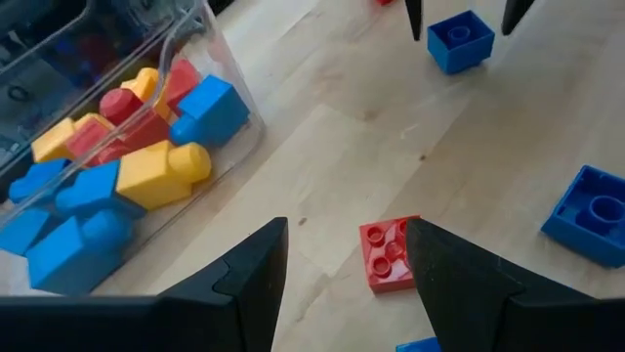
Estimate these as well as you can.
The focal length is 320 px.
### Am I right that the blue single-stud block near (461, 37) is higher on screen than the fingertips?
Yes.

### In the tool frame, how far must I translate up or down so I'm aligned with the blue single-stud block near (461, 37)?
The gripper's vertical error to the blue single-stud block near (461, 37), expressed in its own frame, is 7 centimeters up.

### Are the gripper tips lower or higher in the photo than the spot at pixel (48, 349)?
In the photo, the gripper tips appear higher than the spot at pixel (48, 349).

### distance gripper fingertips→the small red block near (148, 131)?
The fingertips are 19 centimeters from the small red block near (148, 131).

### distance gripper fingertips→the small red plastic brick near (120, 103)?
The fingertips are 21 centimeters from the small red plastic brick near (120, 103).

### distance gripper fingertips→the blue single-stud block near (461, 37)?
The fingertips are 19 centimeters from the blue single-stud block near (461, 37).

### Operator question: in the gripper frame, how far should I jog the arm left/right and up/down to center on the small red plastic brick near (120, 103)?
To line the gripper up with the small red plastic brick near (120, 103) in its own frame, it should move 15 centimeters left and 3 centimeters up.

